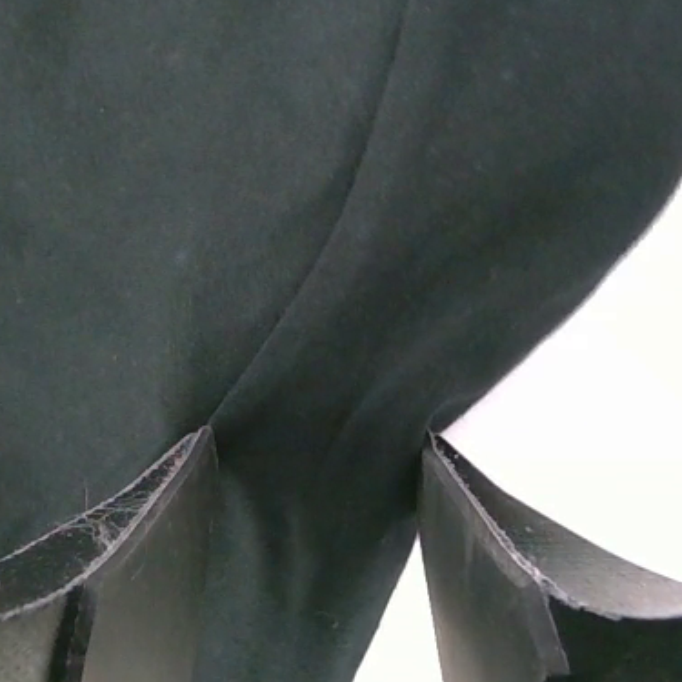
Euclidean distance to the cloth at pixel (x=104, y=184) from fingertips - 7.4cm
